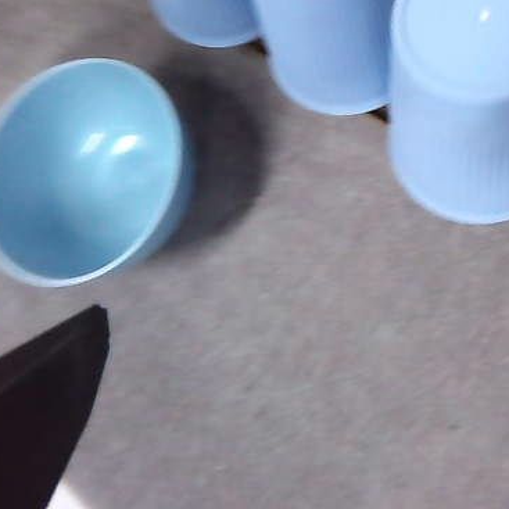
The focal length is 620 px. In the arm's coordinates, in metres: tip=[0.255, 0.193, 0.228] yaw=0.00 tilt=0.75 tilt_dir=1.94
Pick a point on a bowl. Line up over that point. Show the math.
Bowl: pixel (79, 169)
Spot straight below the gripper: (453, 360)
Offset right in the picture ≈ -0.209 m
Offset up in the picture ≈ 0.107 m
Picture right, in the arm's axes = (cos(yaw), sin(yaw)) = (cos(0.00), sin(0.00)) = (1.000, 0.000)
Picture up, in the arm's axes = (-sin(yaw), cos(yaw)) = (0.000, 1.000)
Move = offset right × picture right + offset up × picture up = -0.209 × (1.000, 0.000) + 0.107 × (0.000, 1.000) = (-0.209, 0.107) m
Goal = tip + move = (0.255, 0.193) + (-0.209, 0.107) = (0.046, 0.300) m
Distance to move = √((-0.209)² + 0.107²) = 0.235 m
Lined up before the move (within 0.02 m)? 0.235 ≥ 0.02, so no
